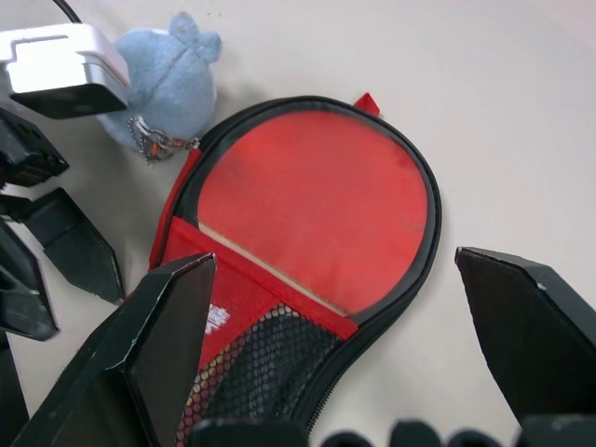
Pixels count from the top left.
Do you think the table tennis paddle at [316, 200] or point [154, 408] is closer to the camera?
point [154, 408]
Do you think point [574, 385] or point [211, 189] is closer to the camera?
point [574, 385]
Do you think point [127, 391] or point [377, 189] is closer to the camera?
point [127, 391]
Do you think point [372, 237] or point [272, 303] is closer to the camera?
point [272, 303]
